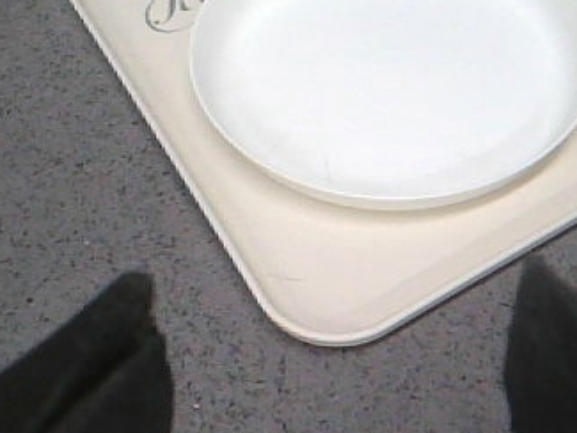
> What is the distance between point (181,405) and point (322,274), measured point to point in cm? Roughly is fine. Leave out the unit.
7
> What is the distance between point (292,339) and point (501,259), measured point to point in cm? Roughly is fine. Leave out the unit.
8
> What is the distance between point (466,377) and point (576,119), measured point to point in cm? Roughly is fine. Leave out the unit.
12
